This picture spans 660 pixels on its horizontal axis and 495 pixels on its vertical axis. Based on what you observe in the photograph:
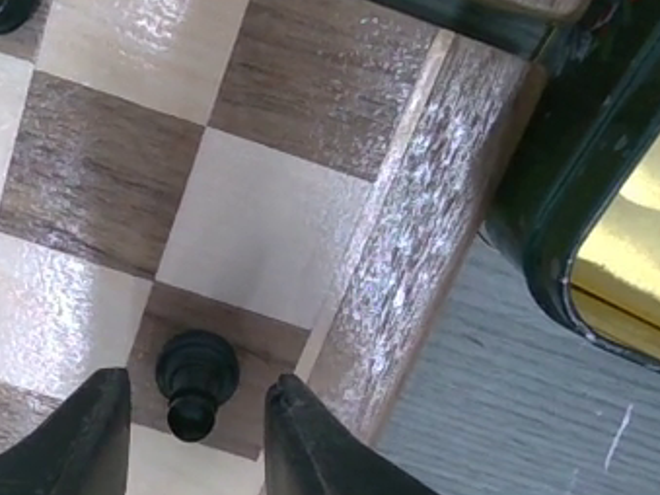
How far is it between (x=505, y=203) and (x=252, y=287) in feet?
0.157

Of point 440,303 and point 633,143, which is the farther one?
point 440,303

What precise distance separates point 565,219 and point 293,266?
0.158 ft

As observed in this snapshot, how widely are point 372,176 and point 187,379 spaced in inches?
1.91

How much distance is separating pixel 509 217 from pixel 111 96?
0.072 meters

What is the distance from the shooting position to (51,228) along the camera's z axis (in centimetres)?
14.7

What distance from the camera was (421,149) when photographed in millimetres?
150

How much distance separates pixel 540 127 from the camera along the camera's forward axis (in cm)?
15.4

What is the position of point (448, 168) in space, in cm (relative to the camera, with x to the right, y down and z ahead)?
(2.0, -1.4, 15.2)

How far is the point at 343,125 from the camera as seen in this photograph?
5.80 inches

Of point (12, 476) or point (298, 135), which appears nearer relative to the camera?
point (12, 476)

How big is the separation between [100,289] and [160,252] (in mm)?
13

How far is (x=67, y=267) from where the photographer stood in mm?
149

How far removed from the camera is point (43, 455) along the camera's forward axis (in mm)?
95

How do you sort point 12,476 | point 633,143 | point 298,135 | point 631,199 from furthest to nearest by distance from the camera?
point 631,199, point 298,135, point 633,143, point 12,476

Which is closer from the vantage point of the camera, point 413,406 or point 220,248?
point 220,248

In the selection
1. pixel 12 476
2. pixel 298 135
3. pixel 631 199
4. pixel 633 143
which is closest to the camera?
pixel 12 476

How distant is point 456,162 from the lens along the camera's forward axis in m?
0.152

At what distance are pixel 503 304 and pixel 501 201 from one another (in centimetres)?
3.8

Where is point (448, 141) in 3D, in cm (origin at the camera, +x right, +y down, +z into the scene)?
(2.0, -1.8, 15.0)

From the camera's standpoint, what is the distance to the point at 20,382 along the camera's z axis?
0.155 meters

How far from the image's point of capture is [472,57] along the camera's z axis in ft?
0.480

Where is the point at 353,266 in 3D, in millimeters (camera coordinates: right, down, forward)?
(4, 3, 155)
